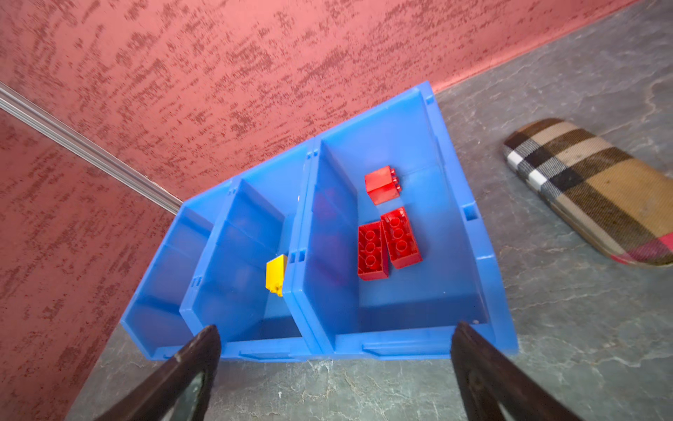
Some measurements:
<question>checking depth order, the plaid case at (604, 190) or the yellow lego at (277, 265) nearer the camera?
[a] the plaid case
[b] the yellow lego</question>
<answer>[a]</answer>
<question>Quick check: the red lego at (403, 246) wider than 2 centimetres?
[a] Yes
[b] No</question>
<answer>[a]</answer>
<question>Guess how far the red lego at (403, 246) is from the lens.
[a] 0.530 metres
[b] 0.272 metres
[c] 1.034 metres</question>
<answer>[b]</answer>
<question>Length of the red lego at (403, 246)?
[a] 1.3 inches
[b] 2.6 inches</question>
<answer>[b]</answer>
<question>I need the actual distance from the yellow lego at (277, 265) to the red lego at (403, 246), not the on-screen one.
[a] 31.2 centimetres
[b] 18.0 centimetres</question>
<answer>[b]</answer>
